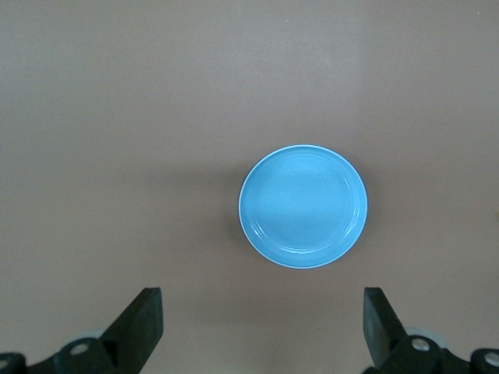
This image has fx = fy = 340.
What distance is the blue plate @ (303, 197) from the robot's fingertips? approx 37.6cm
